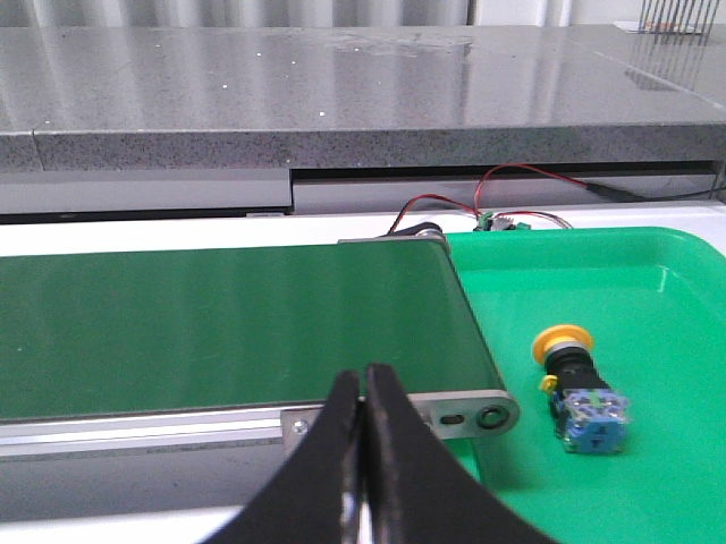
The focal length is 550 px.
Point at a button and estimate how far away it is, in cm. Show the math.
Pixel: (577, 389)
Opposite edges: (562, 326), (602, 453)
Span in pixels = sqrt((602 - 562)^2 + (453 - 326)^2) = 133 px
Real span ≈ 8.2 cm
Depth = focal length * real span / span in pixels = 550 * 8.2 / 133 = 33.9 cm
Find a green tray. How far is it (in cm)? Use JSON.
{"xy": [669, 282], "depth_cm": 44.9}
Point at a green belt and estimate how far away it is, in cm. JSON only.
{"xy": [227, 328], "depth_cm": 31.0}
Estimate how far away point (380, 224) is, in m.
0.541
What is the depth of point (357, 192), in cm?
55.2
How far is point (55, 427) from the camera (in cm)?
25.8
